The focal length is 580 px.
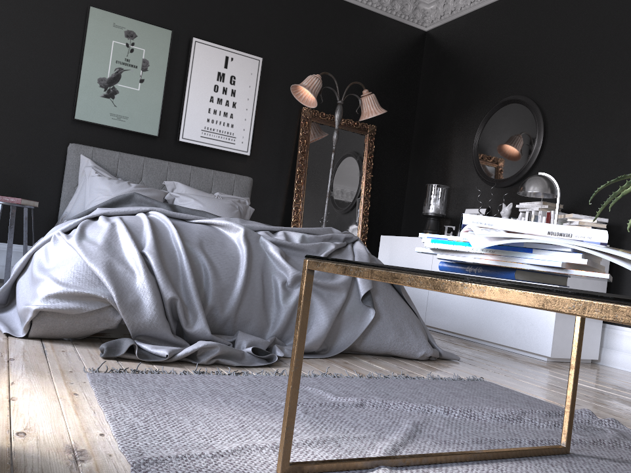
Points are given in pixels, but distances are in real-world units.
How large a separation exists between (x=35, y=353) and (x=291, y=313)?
4.36ft

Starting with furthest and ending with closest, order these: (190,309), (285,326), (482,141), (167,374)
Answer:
(482,141) → (285,326) → (190,309) → (167,374)

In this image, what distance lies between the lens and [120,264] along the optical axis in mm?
2893

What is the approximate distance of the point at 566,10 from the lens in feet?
17.7

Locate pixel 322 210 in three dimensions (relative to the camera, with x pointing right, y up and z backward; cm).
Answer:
(7, 29, -653)

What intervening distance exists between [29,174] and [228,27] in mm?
2454

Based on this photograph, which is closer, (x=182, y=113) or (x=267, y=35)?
(x=182, y=113)

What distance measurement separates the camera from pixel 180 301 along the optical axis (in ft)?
9.45

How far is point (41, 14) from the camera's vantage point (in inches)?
207

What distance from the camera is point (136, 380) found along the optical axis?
7.31ft

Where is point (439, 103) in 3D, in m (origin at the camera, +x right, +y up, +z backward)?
(1.46, 1.57, -6.86)

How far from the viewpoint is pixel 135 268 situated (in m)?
2.90

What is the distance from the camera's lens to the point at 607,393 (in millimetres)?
3305

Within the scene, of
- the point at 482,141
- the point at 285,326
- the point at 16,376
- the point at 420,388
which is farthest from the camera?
the point at 482,141

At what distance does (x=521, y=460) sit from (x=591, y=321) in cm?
304

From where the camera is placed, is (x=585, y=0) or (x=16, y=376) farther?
(x=585, y=0)

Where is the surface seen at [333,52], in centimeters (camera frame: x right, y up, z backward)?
(20, 211, -667)

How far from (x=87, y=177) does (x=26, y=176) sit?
0.58 metres

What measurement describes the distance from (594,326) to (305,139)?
3.49 meters

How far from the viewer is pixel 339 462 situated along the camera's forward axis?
5.03 feet

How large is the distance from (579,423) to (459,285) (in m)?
1.83

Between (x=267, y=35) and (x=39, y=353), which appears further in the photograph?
(x=267, y=35)

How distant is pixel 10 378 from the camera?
6.72ft
